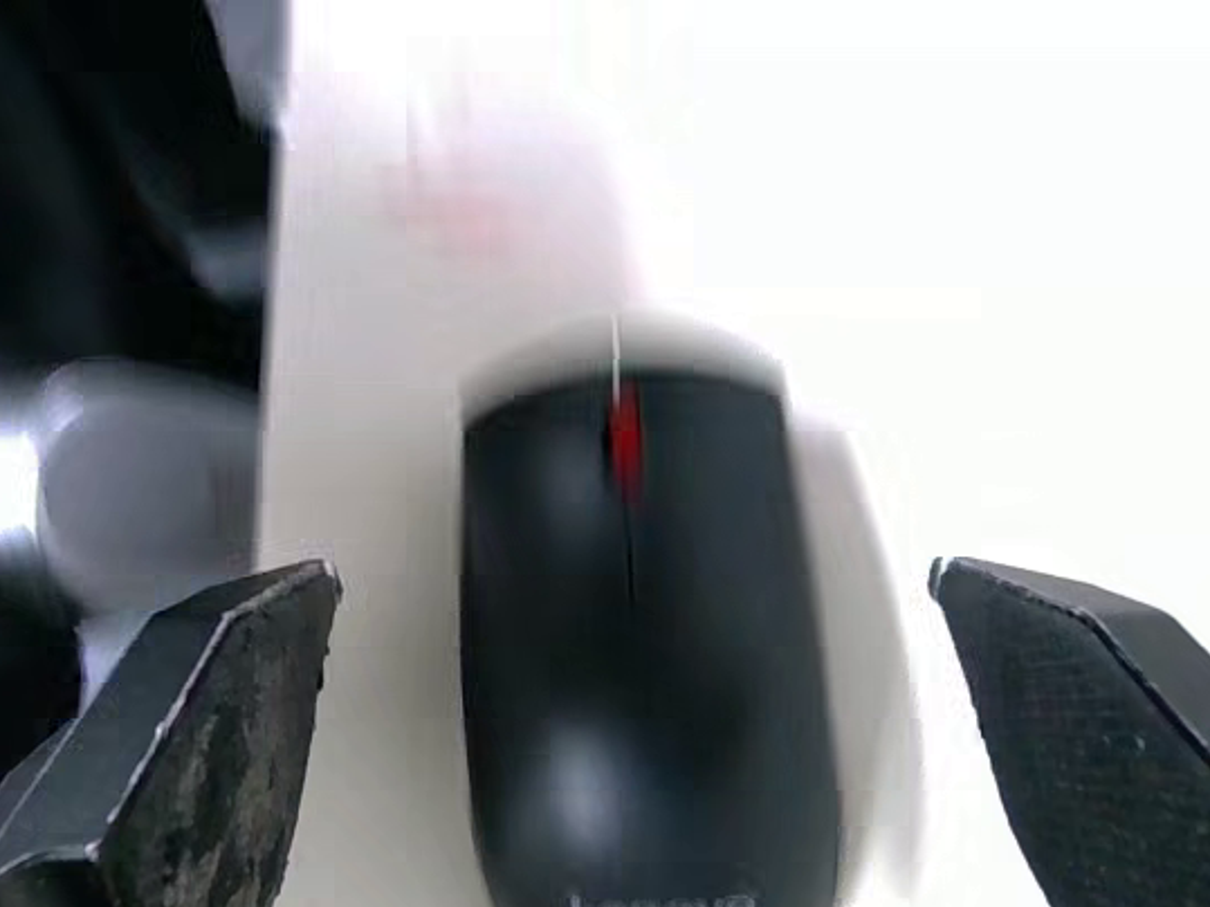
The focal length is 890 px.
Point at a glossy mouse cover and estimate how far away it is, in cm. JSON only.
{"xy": [656, 851], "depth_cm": 12.2}
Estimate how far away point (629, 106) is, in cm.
18.4
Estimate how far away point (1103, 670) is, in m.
0.07
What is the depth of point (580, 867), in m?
0.12
